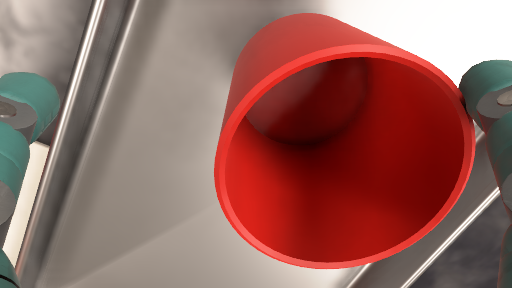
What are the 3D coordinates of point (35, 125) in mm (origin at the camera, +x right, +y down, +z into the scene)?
(-58, -5, 95)

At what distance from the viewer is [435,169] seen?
5.33 inches

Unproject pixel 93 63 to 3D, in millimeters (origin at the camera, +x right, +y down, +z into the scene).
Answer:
(-91, -45, 203)

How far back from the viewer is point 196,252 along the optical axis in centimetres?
31.5

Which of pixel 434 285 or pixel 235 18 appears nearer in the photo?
pixel 235 18

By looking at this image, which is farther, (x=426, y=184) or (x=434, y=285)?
(x=434, y=285)

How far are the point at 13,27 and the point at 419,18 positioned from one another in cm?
26.0

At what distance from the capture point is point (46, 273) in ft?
1.051

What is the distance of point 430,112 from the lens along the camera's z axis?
13.4 centimetres

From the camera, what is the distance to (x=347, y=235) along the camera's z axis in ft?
0.490

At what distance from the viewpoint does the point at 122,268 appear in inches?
12.63

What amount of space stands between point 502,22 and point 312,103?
0.143 m

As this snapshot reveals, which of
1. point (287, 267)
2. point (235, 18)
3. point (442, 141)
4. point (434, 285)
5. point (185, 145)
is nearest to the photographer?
point (442, 141)

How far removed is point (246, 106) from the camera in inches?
4.19

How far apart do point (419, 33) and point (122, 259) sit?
0.293 metres

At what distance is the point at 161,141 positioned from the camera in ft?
0.867

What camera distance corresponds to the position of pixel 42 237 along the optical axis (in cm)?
27.1

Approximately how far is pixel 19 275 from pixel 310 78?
0.820 feet

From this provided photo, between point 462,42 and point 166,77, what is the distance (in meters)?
0.198

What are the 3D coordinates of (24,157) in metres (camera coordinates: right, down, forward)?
(-0.056, 0.003, 0.087)

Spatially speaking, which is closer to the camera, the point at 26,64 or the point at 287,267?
the point at 26,64

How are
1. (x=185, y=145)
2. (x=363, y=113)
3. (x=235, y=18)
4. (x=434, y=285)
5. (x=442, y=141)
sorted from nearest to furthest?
(x=442, y=141)
(x=363, y=113)
(x=235, y=18)
(x=185, y=145)
(x=434, y=285)

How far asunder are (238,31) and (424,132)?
0.135 m
